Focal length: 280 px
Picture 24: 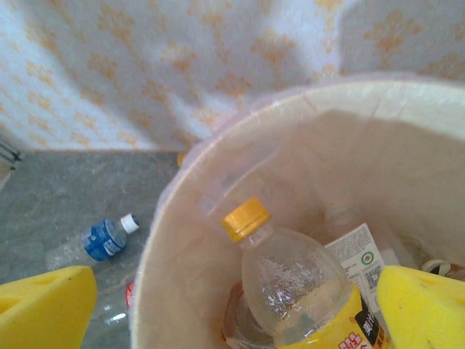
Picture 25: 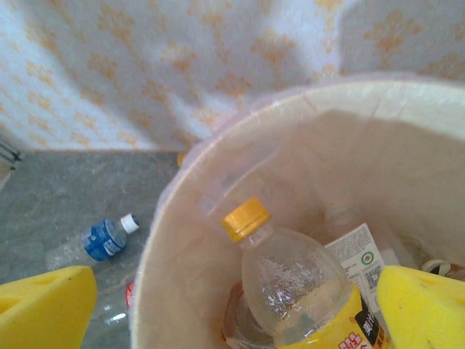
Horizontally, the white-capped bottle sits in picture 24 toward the left.
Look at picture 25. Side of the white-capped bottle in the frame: left.
